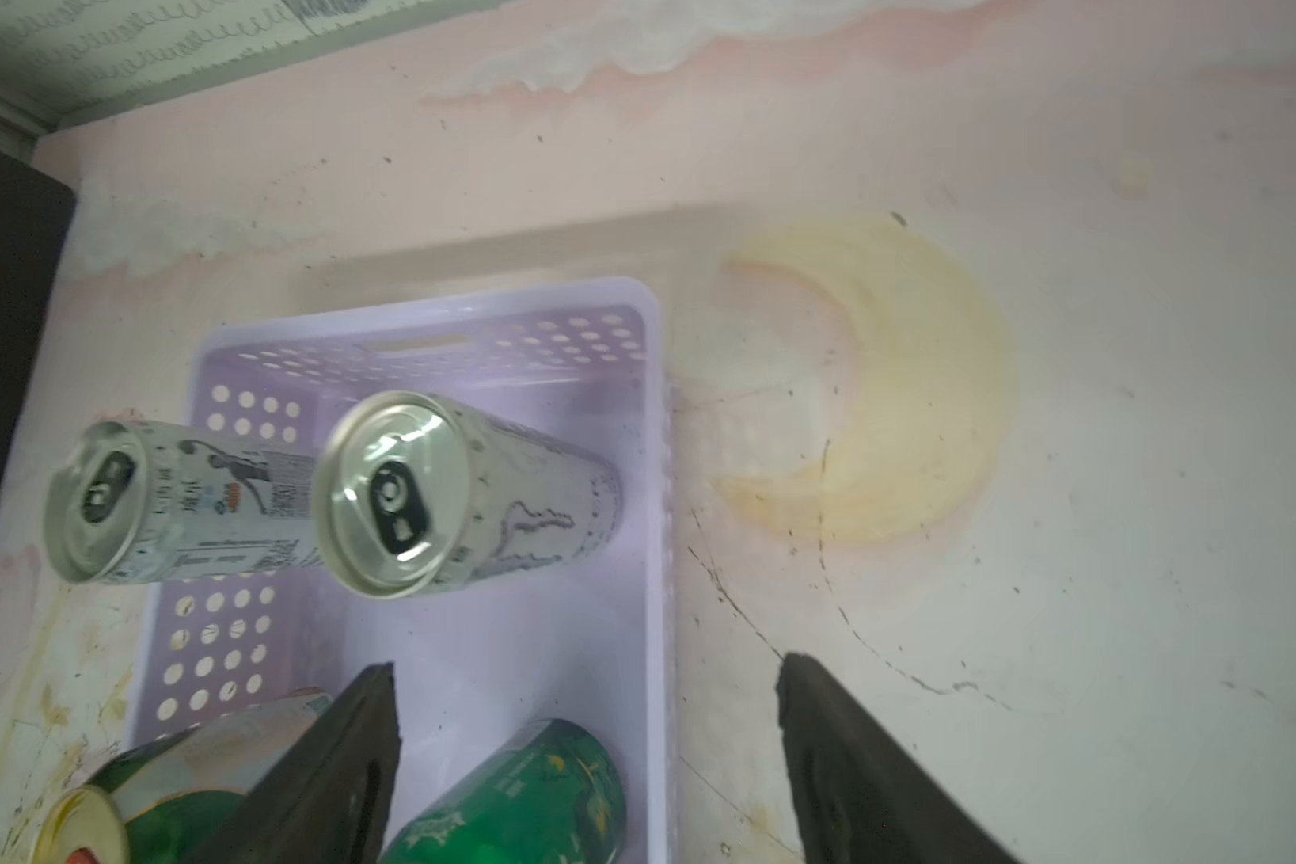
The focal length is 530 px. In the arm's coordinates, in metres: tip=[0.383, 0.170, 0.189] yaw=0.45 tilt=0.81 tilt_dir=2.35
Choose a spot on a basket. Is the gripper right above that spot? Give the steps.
Basket: pixel (551, 641)
Spot straight below the gripper: (703, 608)
Offset right in the image ≈ -0.077 m
Offset up in the image ≈ -0.017 m
Image right, in the arm's axes = (cos(yaw), sin(yaw)) = (cos(0.45), sin(0.45)) = (0.900, 0.435)
Image up, in the arm's axes = (-sin(yaw), cos(yaw)) = (-0.435, 0.900)
Move = offset right · image right + offset up · image up = -0.077 · (0.900, 0.435) + (-0.017) · (-0.435, 0.900) = (-0.062, -0.049) m
Goal = tip + move = (0.383, 0.170) + (-0.062, -0.049) = (0.321, 0.121) m
Distance to move = √((-0.062)² + (-0.049)²) = 0.079 m
Lined up (within 0.02 m)? 0.079 ≥ 0.02, so no
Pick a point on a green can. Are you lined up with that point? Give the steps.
Green can: pixel (535, 813)
Spot straight below the gripper: (703, 608)
Offset right in the image ≈ -0.053 m
Offset up in the image ≈ -0.060 m
Image right, in the arm's axes = (cos(yaw), sin(yaw)) = (cos(0.45), sin(0.45)) = (0.900, 0.435)
Image up, in the arm's axes = (-sin(yaw), cos(yaw)) = (-0.435, 0.900)
Move = offset right · image right + offset up · image up = -0.053 · (0.900, 0.435) + (-0.060) · (-0.435, 0.900) = (-0.022, -0.077) m
Goal = tip + move = (0.383, 0.170) + (-0.022, -0.077) = (0.361, 0.093) m
Distance to move = √((-0.022)² + (-0.077)²) = 0.080 m
Lined up (within 0.02 m)? 0.080 ≥ 0.02, so no
